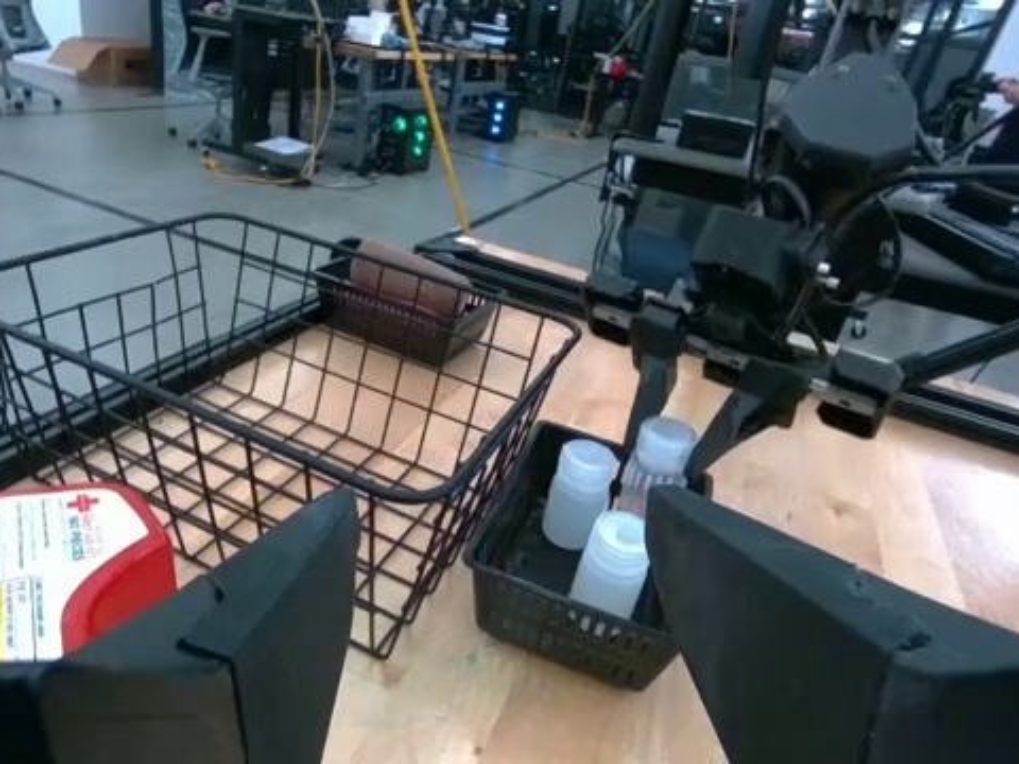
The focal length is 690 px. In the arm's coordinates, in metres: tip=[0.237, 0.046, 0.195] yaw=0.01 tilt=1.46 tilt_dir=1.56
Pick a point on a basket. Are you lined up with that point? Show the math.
Basket: at (400, 433)
Going straight down, the gripper lands: below the image
Error right in the image ≈ -0.005 m
Error up in the image ≈ 0.355 m
Image right, in the arm's axes = (cos(yaw), sin(yaw)) = (cos(0.01), sin(0.01)) = (1.000, 0.010)
Image up, in the arm's axes = (-sin(yaw), cos(yaw)) = (-0.010, 1.000)
Move = error right × image right + error up × image up = -0.005 × (1.000, 0.010) + 0.355 × (-0.010, 1.000) = (-0.009, 0.355) m
New position = tip + move = (0.237, 0.046) + (-0.009, 0.355) = (0.228, 0.401) m
Distance to move = √((-0.009)² + 0.355²) = 0.355 m
Lined up (within 0.02 m)? 0.355 ≥ 0.02, so no
